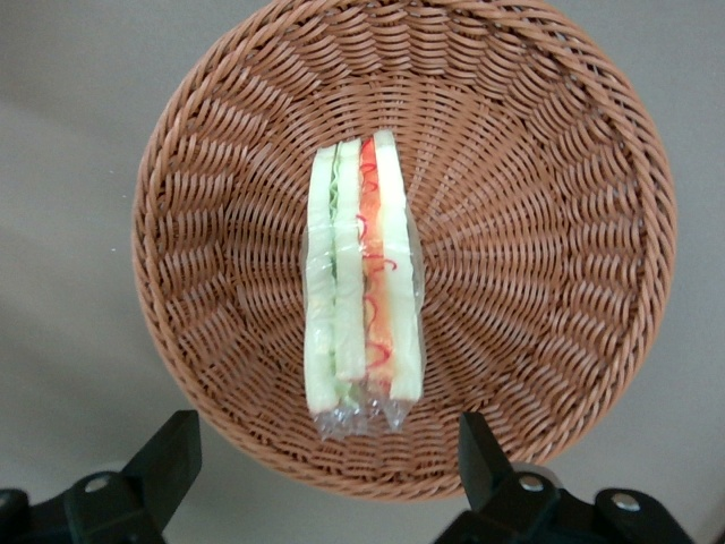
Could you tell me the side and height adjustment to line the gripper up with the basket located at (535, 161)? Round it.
right 11 cm and up 10 cm
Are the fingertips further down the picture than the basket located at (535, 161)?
yes
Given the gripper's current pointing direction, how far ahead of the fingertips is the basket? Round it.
roughly 11 cm
